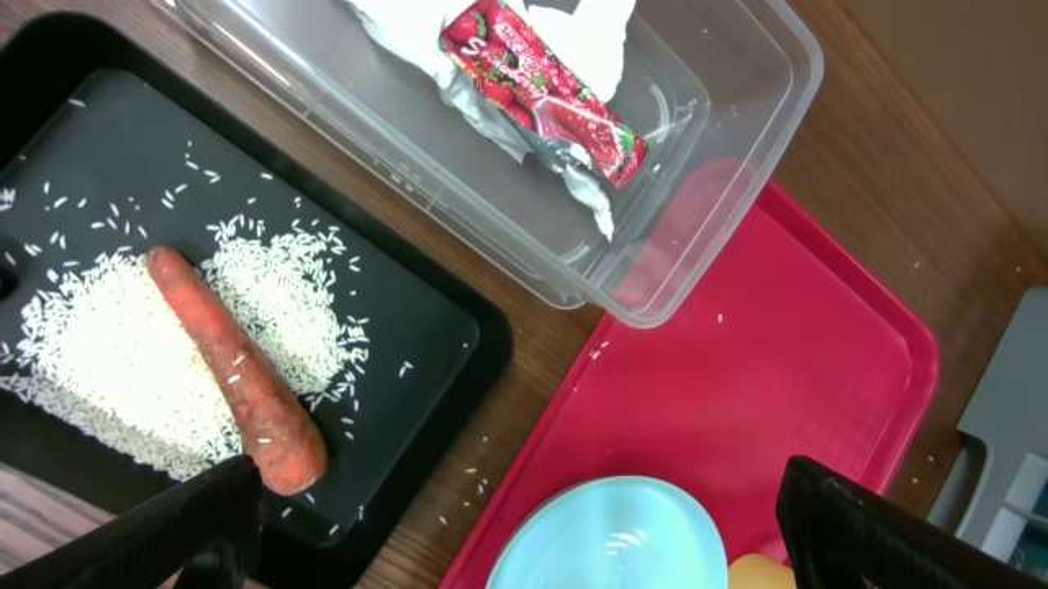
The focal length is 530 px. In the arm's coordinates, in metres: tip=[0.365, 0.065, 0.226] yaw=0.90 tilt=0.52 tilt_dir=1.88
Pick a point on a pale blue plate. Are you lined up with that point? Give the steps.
Pale blue plate: pixel (624, 534)
Going straight down, the gripper lands at: (403, 340)
Offset right in the image ≈ 0.152 m
Offset up in the image ≈ -0.141 m
Image right, in the arm's axes = (cos(yaw), sin(yaw)) = (cos(0.90), sin(0.90)) = (0.622, 0.783)
Image up, in the arm's axes = (-sin(yaw), cos(yaw)) = (-0.783, 0.622)
Move = offset right * image right + offset up * image up = 0.152 * (0.622, 0.783) + (-0.141) * (-0.783, 0.622) = (0.205, 0.031) m
New position = tip + move = (0.365, 0.065) + (0.205, 0.031) = (0.570, 0.096) m
Distance to move = sqrt(0.205^2 + 0.031^2) = 0.207 m
Lined up (within 0.02 m)? 0.207 >= 0.02, so no
